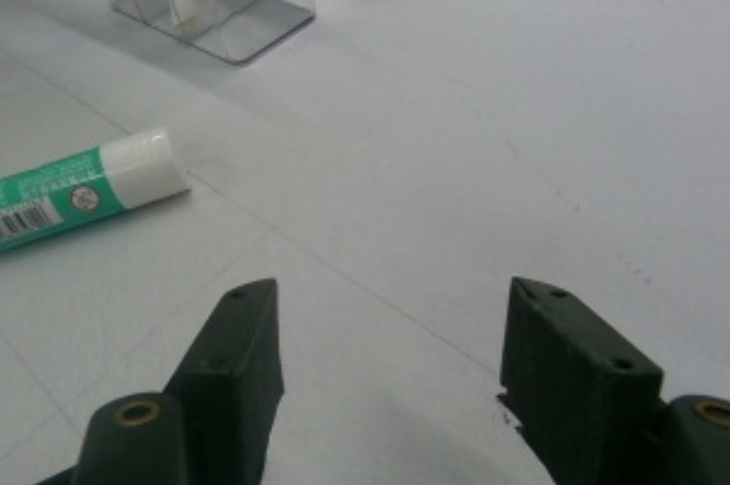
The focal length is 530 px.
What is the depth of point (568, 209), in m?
0.184
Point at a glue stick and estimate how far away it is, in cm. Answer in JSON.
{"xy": [105, 180], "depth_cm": 19.2}
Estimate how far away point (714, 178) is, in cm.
18.5
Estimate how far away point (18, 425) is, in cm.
16.2
